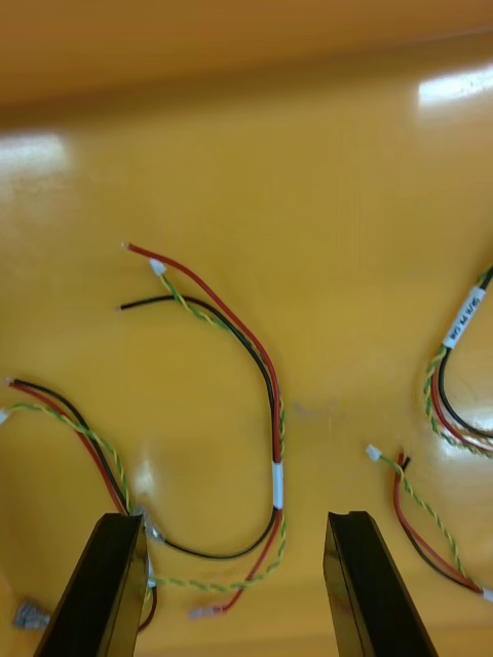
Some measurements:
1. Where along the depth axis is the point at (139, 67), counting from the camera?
12.3 centimetres
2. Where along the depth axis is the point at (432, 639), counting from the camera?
20.9 centimetres
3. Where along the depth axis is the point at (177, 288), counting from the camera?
15.0 centimetres
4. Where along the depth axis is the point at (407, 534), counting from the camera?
18.8 centimetres
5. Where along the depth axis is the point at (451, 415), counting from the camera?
16.7 centimetres
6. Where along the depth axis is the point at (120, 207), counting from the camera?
14.1 centimetres
